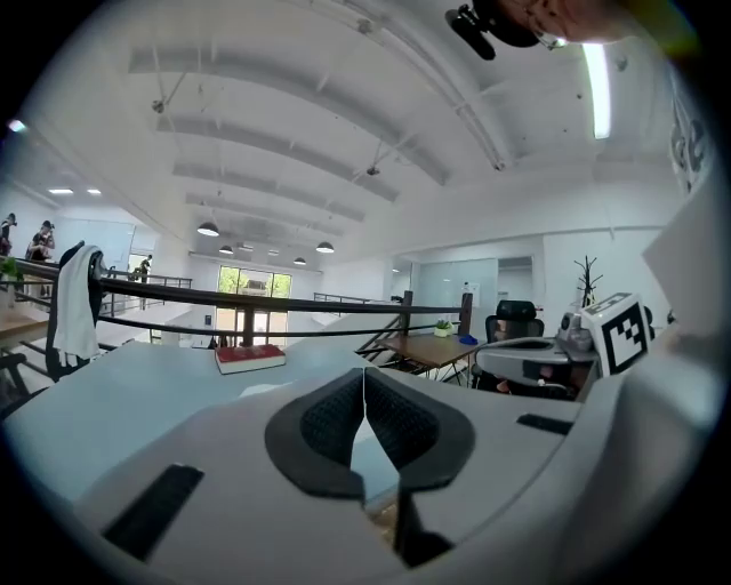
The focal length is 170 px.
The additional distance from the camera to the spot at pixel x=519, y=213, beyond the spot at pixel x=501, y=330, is three feet.
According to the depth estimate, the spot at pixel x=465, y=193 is eleven feet from the camera.
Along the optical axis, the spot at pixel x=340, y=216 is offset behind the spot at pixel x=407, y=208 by four feet.
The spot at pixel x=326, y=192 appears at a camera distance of fifteen feet.
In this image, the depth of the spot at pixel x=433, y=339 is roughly five feet.
